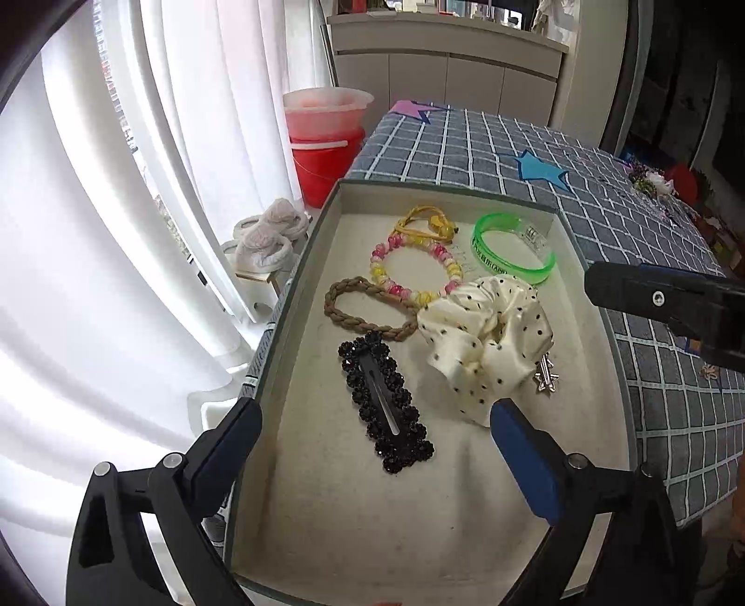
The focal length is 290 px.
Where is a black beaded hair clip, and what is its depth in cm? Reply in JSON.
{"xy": [381, 396], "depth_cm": 15.3}
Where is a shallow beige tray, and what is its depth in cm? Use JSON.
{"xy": [327, 529], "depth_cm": 12.0}
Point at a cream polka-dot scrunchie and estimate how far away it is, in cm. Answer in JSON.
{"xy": [487, 333], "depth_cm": 13.7}
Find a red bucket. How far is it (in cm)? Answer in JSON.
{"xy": [321, 162], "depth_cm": 97.2}
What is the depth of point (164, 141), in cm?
34.6
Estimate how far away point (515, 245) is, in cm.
23.3
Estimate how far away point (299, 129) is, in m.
0.861
